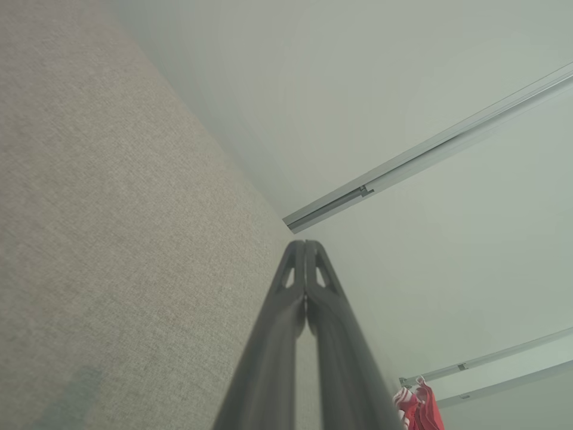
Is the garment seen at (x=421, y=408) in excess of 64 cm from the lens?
no
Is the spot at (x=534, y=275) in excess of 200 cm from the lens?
no
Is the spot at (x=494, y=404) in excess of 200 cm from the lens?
no
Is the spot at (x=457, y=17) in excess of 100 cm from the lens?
no
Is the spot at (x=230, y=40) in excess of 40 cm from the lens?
yes
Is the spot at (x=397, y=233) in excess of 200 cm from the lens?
no
